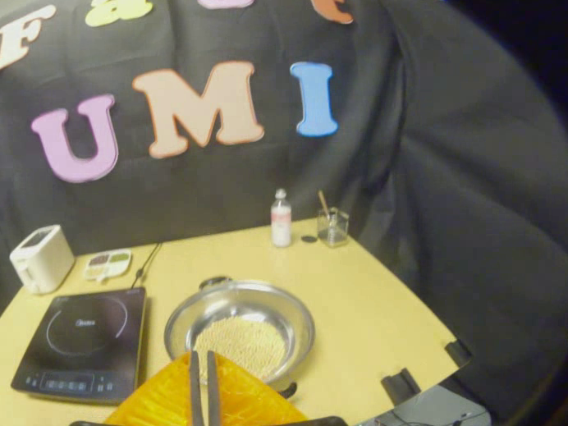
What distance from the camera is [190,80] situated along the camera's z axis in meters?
0.675

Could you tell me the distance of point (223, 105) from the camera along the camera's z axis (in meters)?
0.743

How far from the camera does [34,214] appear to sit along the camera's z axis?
577 mm

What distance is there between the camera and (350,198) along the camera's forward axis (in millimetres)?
1043

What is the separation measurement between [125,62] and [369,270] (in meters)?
0.986

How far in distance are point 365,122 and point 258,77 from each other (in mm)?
423

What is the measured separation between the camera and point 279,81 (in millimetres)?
775

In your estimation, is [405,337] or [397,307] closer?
[405,337]

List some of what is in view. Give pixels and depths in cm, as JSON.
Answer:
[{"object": "small bottle", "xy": [280, 218], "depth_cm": 79.1}, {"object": "wooden table", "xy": [369, 314], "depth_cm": 53.2}, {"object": "small divided dish", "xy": [107, 264], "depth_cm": 68.8}, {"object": "white toaster", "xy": [43, 258], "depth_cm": 50.5}, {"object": "black induction cooktop", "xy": [84, 341], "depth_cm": 33.8}, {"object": "shiny steel pot", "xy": [240, 324], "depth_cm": 50.1}]

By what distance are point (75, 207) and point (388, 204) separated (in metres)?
1.233

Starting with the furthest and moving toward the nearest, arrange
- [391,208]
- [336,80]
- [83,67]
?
[391,208], [336,80], [83,67]

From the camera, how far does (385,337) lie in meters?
0.461

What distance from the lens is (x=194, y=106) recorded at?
2.333 ft

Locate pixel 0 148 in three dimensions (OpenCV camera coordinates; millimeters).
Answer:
(-856, -299, 448)

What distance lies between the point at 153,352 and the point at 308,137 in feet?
2.801

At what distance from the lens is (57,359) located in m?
0.270

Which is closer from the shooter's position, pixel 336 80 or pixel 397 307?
pixel 397 307

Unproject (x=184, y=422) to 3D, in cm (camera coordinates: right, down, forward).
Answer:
(-2.6, 8.0, 5.7)
